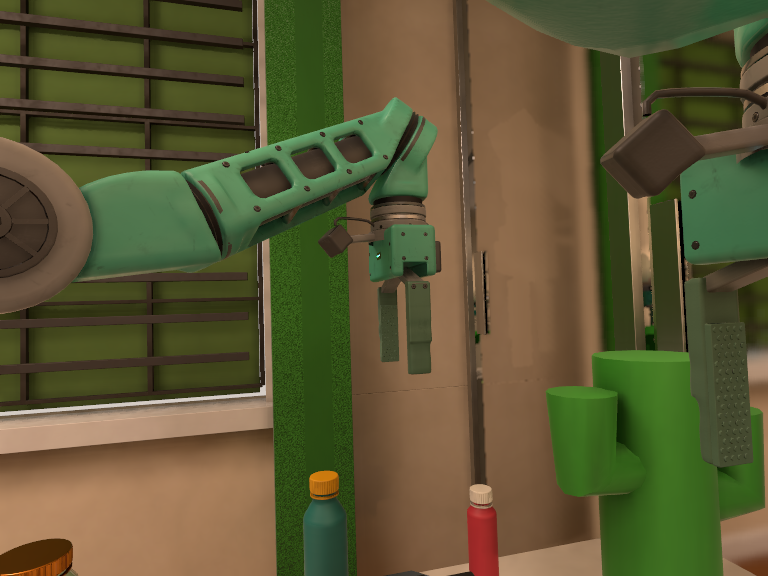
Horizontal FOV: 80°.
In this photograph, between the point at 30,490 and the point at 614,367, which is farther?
the point at 30,490

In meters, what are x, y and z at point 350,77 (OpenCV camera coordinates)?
(-0.123, -0.776, 1.679)

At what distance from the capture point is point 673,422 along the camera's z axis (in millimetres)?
404

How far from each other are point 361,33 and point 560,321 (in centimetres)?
127.0

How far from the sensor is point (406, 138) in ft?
1.595

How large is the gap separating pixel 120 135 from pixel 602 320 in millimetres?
1601

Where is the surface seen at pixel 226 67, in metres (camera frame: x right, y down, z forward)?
(-0.569, -0.796, 1.645)

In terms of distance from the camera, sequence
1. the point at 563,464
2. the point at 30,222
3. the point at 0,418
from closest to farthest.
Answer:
the point at 30,222, the point at 563,464, the point at 0,418

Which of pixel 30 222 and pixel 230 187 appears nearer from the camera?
pixel 30 222

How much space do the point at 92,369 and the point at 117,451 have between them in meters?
0.280

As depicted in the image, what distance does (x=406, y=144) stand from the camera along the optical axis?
0.488m

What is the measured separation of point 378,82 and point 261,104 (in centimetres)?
44.3

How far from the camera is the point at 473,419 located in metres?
1.708

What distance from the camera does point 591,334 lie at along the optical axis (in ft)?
3.645

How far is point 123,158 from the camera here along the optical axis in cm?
154.5

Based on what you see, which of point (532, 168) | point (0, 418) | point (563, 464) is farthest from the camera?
point (0, 418)

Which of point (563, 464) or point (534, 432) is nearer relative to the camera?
point (563, 464)

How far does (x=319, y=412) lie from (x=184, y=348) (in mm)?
545

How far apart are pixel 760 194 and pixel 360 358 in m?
1.500

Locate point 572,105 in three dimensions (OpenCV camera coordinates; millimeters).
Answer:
(480, -465, 1161)

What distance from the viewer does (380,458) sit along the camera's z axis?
164.1cm

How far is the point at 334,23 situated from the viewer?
146.6cm

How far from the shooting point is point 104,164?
5.018ft
